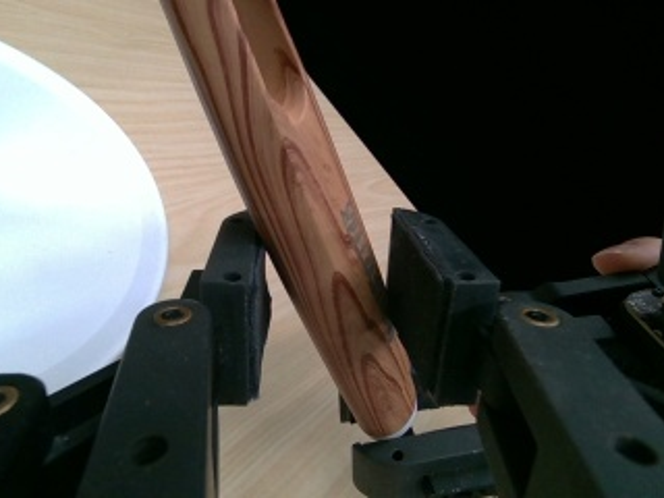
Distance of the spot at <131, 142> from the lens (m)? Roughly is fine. The spot at <131, 142> sits about 0.26 m away.
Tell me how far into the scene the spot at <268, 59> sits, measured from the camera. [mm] 85 mm.
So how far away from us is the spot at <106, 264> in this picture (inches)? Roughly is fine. Somewhere near 7 in.
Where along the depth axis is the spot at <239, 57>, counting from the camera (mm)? 77 mm.
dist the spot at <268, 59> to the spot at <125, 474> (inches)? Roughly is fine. Best guess: 3 in.
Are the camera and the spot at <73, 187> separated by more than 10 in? No
